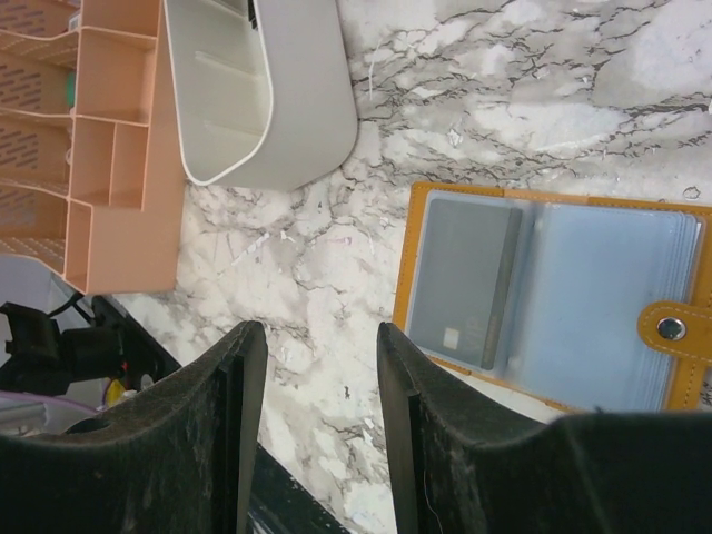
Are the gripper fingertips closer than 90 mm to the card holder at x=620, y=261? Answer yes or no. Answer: No
